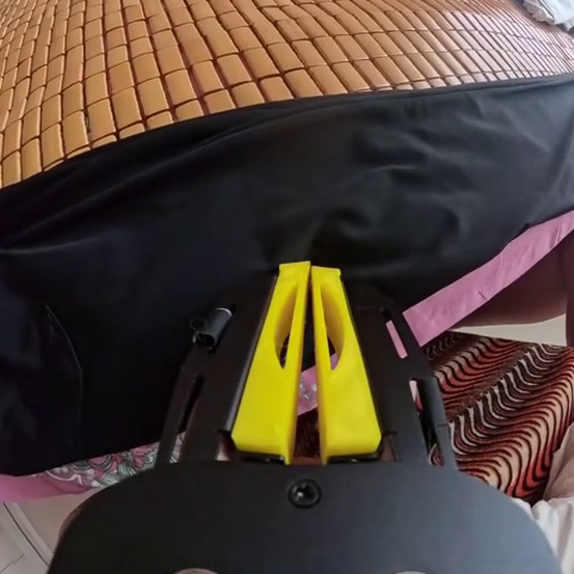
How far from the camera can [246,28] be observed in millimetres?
227

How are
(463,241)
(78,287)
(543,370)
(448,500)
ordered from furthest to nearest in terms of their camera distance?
(543,370) → (463,241) → (78,287) → (448,500)

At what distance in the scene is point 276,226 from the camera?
188 millimetres

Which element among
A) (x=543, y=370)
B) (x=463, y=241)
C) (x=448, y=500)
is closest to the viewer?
(x=448, y=500)

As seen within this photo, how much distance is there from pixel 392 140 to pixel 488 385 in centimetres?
29.4

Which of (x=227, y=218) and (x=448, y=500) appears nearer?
(x=448, y=500)

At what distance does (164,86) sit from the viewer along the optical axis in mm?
208

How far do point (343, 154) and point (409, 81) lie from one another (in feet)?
0.479

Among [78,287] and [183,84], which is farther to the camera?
[183,84]

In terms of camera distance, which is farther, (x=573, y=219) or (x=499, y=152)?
(x=573, y=219)

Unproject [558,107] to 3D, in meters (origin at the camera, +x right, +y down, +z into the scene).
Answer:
(0.384, -0.251, 0.245)

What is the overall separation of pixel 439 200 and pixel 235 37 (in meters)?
0.252

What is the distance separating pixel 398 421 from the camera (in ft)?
0.210

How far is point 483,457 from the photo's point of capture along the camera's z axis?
0.667 feet

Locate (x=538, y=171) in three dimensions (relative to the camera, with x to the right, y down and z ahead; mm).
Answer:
(268, -120, 222)

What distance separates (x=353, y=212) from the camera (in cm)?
19.1

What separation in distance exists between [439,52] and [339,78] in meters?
0.162

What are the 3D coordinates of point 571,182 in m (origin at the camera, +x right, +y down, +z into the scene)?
(0.356, -0.126, 0.238)

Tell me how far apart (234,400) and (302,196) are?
0.149 metres

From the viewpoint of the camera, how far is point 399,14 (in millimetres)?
254

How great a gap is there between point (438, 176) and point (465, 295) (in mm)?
108

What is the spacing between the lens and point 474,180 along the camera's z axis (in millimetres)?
208

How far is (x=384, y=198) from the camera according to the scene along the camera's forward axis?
0.637ft
